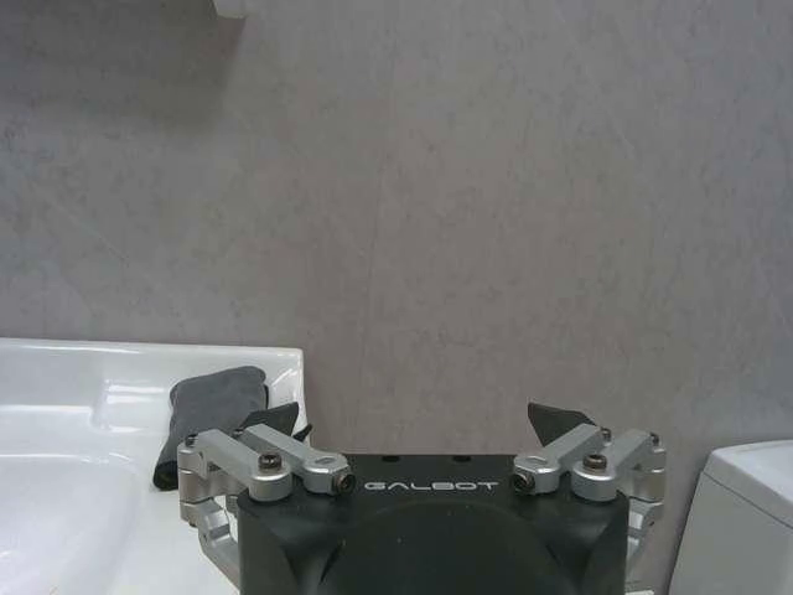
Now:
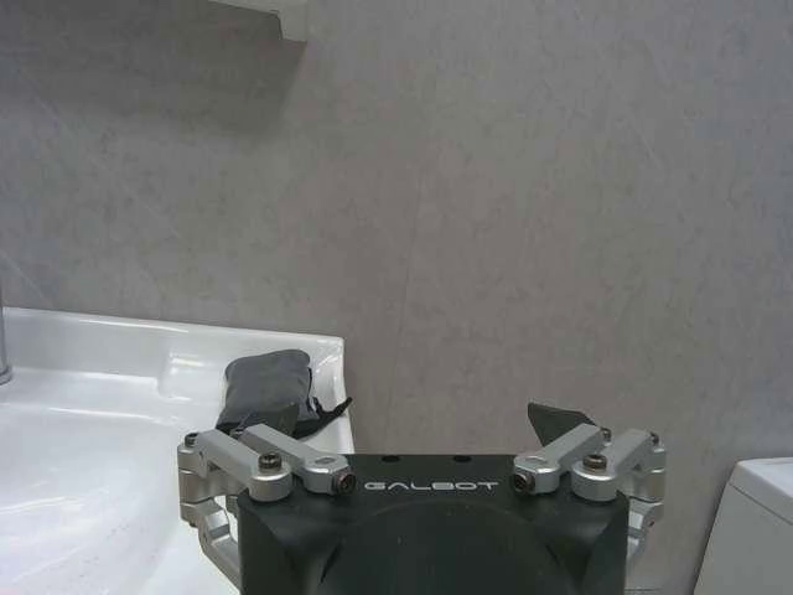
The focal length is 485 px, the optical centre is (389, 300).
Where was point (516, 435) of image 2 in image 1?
[492, 440]
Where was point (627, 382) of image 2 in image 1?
[603, 378]
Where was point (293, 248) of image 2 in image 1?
[241, 253]
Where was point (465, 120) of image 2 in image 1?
[426, 106]
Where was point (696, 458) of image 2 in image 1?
[672, 449]
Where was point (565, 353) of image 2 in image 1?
[540, 352]
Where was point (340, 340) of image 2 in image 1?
[299, 352]
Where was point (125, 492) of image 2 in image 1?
[52, 550]
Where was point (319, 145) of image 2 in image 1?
[265, 137]
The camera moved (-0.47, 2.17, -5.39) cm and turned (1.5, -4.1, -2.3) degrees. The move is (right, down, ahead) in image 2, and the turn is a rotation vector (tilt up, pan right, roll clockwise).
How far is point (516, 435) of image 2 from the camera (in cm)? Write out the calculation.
Same point in image 1: (492, 440)
Lens distortion: small
Corrected for the turn = (492, 440) rotated by (-1.5, 4.1, 2.3) degrees = (524, 461)
Disparity in y = 461 − 435 = 26 px
Pixels from centre = 461 − 300 = 161 px
Depth = (focal length × move down − pixels from centre × move ahead) / disparity = (485 × 2.17 − 161 × (-5.39)) / 26 = (1052.45 − (-867.79)) / 26 = 1920.24 / 26 = 73.9 cm
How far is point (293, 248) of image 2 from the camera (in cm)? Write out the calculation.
Same point in image 1: (241, 253)
Lens distortion: small
Corrected for the turn = (241, 253) rotated by (-1.5, 4.1, 2.3) degrees = (280, 261)
Disparity in x = 280 − 293 = -13 px
Pixels from centre = 280 − 389 = -109 px
Depth = (focal length × move right − pixels from centre × move ahead) / disparity = (485 × (-0.47) − (-109) × (-5.39)) / (-13) = (-227.95 − 587.51) / (-13) = -815.46 / (-13) = 62.7 cm
